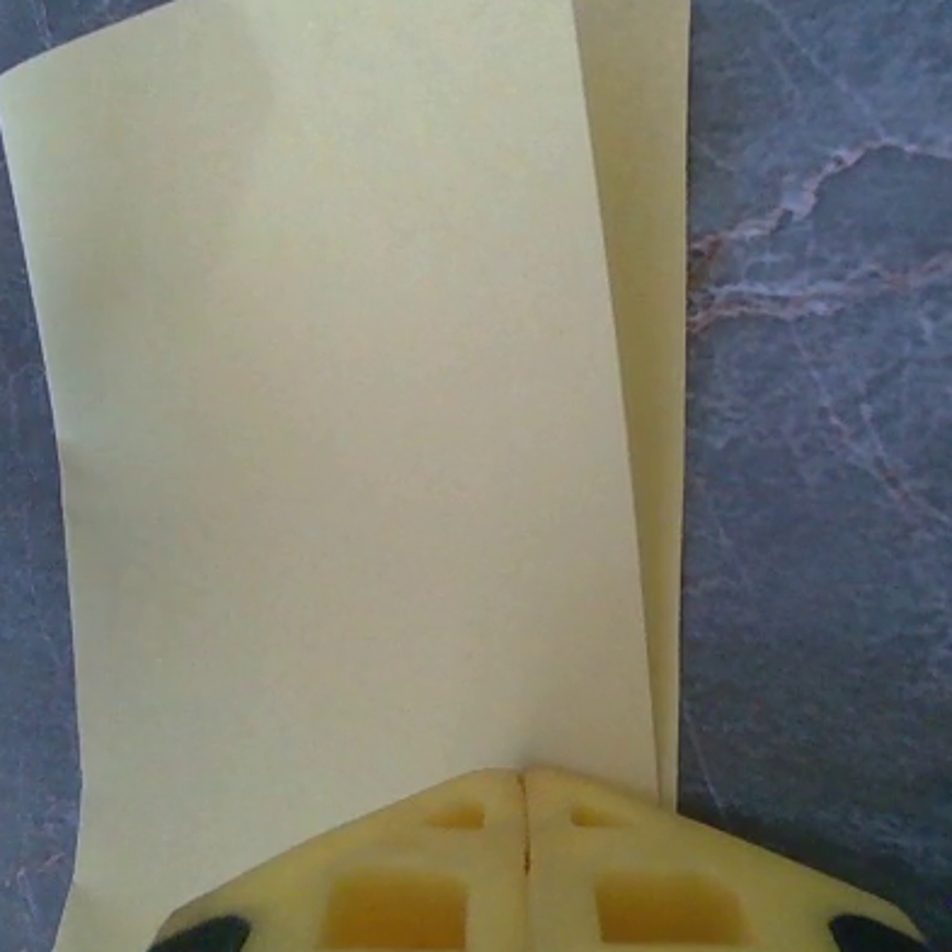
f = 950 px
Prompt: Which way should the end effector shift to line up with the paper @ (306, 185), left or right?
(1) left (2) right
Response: 1

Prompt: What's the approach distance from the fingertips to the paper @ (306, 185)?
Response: 1.1 centimetres

